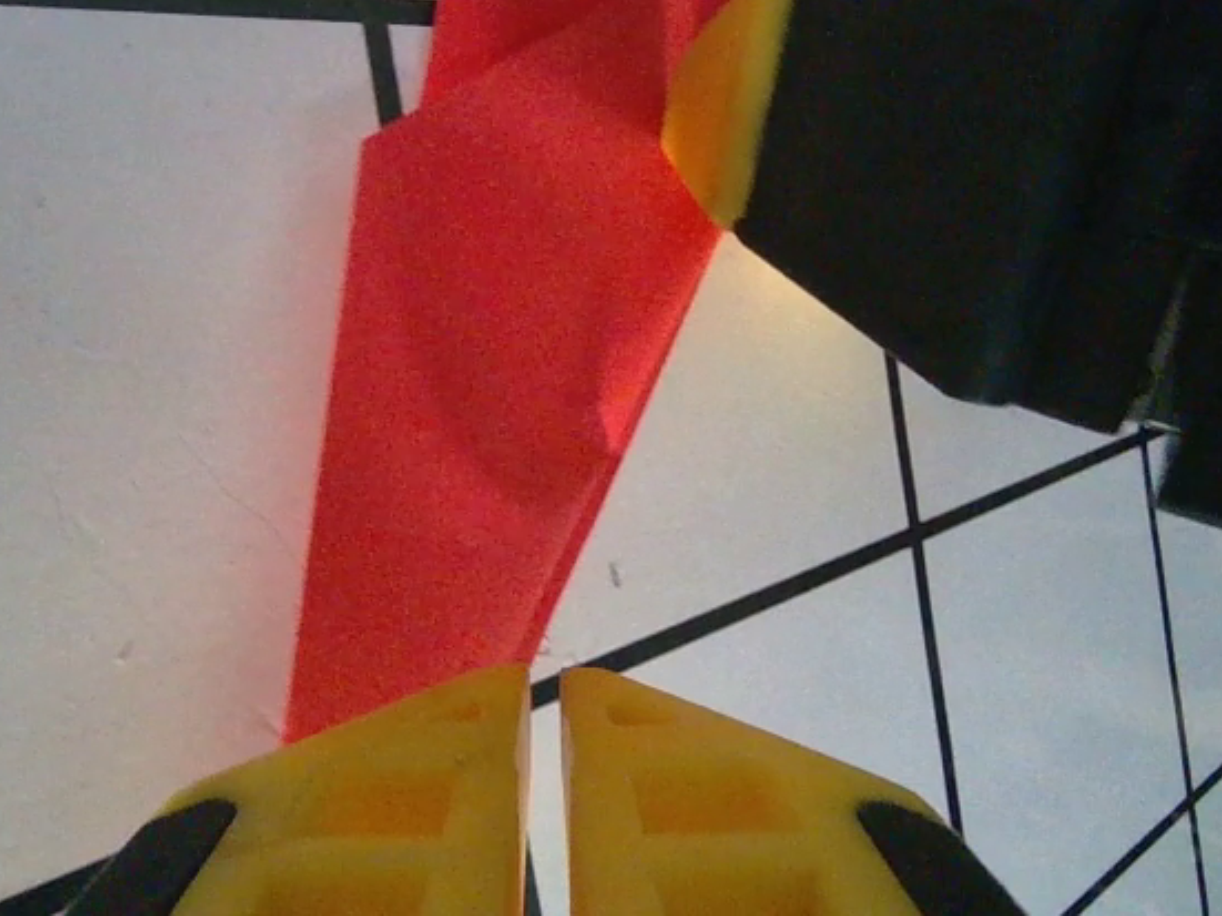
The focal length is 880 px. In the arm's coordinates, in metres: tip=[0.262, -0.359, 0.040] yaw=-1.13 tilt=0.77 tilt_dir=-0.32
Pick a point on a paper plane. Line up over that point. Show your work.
Paper plane: pixel (491, 342)
Spot straight below the gripper: (418, 654)
Gap right in the picture ≈ 0.011 m
Gap up in the picture ≈ 0.044 m
Picture right, in the arm's axes = (cos(yaw), sin(yaw)) = (cos(-1.13), sin(-1.13)) = (0.427, -0.904)
Picture up, in the arm's axes = (-sin(yaw), cos(yaw)) = (0.904, 0.427)
Move = gap right × picture right + gap up × picture up = 0.011 × (0.427, -0.904) + 0.044 × (0.904, 0.427) = (0.044, 0.009) m
New position = tip + move = (0.262, -0.359) + (0.044, 0.009) = (0.306, -0.350) m
Distance to move = √(0.044² + 0.009²) = 0.045 m
Already lined up (within 0.02 m)? 0.045 ≥ 0.02, so no
